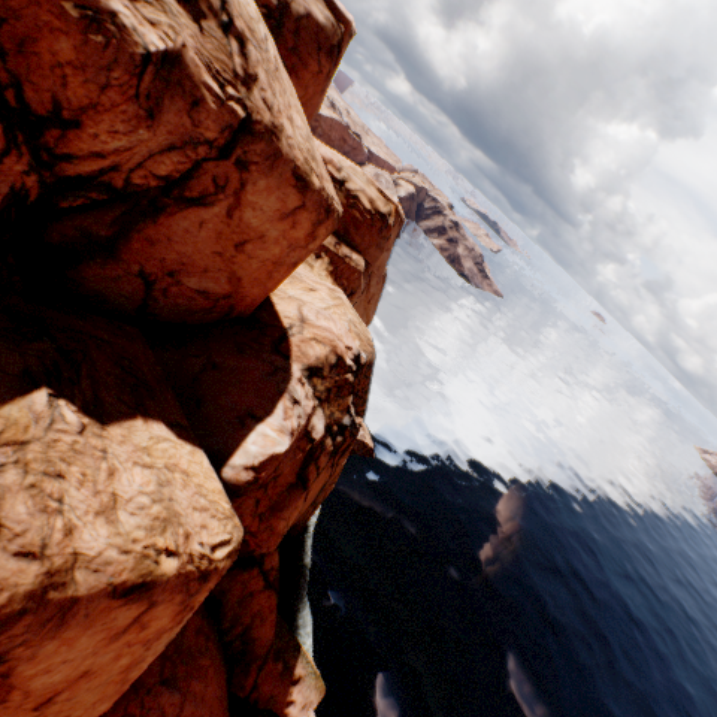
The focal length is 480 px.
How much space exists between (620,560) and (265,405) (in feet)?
228

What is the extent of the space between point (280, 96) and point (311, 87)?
21.8 feet

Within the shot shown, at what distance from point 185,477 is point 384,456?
3584 centimetres

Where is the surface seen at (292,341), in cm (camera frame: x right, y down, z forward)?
(-334, -90, 2530)

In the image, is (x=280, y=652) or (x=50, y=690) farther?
(x=280, y=652)

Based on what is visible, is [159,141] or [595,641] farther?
[595,641]

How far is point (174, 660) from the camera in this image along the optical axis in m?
19.9

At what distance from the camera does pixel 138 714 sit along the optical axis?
18344 millimetres

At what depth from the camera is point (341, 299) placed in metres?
30.0

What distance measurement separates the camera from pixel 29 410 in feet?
39.8

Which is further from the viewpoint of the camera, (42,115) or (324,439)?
(324,439)

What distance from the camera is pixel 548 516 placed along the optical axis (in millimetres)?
64094

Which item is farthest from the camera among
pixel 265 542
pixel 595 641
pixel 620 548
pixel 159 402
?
pixel 620 548

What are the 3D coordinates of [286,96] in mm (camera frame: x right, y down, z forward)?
(-2971, -11114, 20594)

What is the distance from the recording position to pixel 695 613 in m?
71.7

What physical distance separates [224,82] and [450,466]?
4909 centimetres

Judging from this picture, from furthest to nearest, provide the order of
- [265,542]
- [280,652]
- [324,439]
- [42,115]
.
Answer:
[280,652] > [324,439] > [265,542] > [42,115]

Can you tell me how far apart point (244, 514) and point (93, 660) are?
806 centimetres

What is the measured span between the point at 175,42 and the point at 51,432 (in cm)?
1118

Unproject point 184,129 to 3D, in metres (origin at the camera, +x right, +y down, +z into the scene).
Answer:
(-5.25, -7.02, 15.14)

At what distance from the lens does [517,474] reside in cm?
6721

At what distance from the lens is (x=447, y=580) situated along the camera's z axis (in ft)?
140

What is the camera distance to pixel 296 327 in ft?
85.5
